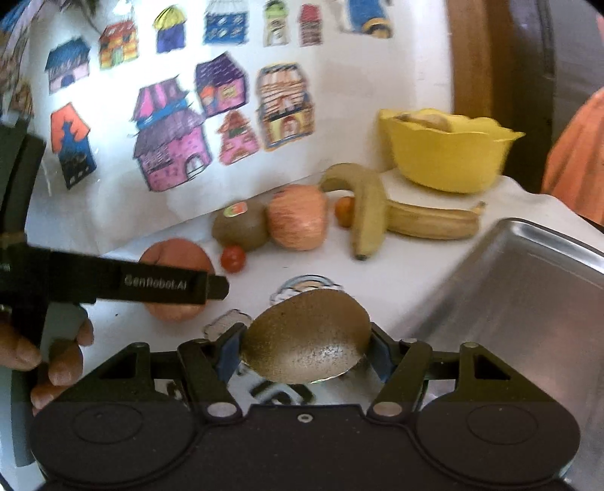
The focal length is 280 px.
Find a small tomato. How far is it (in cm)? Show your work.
Position in the image: (233, 259)
Endpoints: (233, 245), (233, 274)
Apparent size = 274 - 245 = 29 px
True size ≈ 2.7 cm
Distance from the camera = focal length × true size / apparent size = 280 × 2.7 / 29 = 26.1 cm
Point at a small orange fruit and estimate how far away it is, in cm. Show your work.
Position in the image: (345, 212)
Endpoints: (344, 196), (344, 227)
Apparent size = 227 - 196 = 31 px
True size ≈ 3.4 cm
Distance from the camera = focal length × true size / apparent size = 280 × 3.4 / 31 = 30.7 cm
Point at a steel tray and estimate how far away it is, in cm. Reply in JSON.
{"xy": [521, 302], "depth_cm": 18.3}
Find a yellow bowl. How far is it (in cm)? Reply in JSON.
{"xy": [449, 151], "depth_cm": 29.2}
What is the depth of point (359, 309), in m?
0.120
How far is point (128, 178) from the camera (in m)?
0.229
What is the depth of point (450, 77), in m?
0.383
